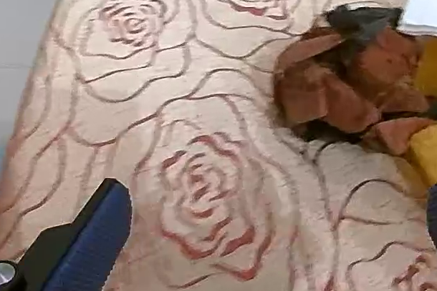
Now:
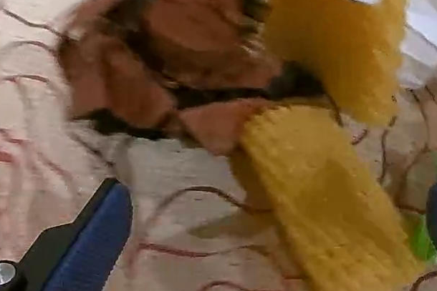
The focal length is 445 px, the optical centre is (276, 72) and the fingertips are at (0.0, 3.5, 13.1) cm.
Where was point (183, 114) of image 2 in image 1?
[379, 125]
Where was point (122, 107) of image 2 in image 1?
[336, 119]
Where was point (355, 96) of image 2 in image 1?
out of view
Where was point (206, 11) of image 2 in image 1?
[398, 57]
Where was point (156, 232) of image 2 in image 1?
[350, 208]
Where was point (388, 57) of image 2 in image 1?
out of view
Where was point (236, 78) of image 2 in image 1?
[401, 103]
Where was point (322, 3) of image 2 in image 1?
out of view
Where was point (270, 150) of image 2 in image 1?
[431, 153]
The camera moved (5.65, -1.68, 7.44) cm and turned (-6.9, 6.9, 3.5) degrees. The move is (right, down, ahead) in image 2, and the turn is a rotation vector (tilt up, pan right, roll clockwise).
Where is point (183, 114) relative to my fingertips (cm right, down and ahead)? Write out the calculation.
In image 1: (379, 125)
Lens distortion: small
Corrected for the turn = (379, 125) rotated by (6.9, -6.9, -3.5) degrees = (325, 66)
Disparity in x = 325 - 183 = 142 px
Pixels from centre = 325 - 276 = 49 px
Depth = (focal length × move right - pixels from centre × move ahead) / disparity = (445 × 5.65 - 49 × 7.44) / 142 = (2514.25 - 364.56) / 142 = 2149.69 / 142 = 15.1 cm
Right of the camera = (x - centre x) × depth / focal length = (183 - 276) × 15.1 / 445 = -3.2 cm
Down from the camera = (y - centre y) × depth / focal length = (114 - 72) × 15.1 / 445 = 1.4 cm
Offset = (right, down, depth) - fingertips = (-3.2, 1.4, 15.1) - (0.0, 3.5, 13.1) = (-3.2, -2.1, 2.0) cm
Would the fingertips close on that exact spot? no
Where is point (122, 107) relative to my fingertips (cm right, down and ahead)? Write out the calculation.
In image 1: (336, 119)
Lens distortion: small
Corrected for the turn = (336, 119) rotated by (6.9, -6.9, -3.5) degrees = (283, 63)
Disparity in x = 283 - 122 = 161 px
Pixels from centre = 283 - 276 = 7 px
Depth = (focal length × move right - pixels from centre × move ahead) / disparity = (445 × 5.65 - 7 × 7.44) / 161 = (2514.25 - 52.08) / 161 = 2462.17 / 161 = 15.3 cm
Right of the camera ≈ -5.6 cm
Down from the camera ≈ 1.3 cm
Offset = (right, down, depth) - fingertips = (-5.6, 1.3, 15.3) - (0.0, 3.5, 13.1) = (-5.6, -2.2, 2.2) cm
Would the fingertips close on that exact spot? no
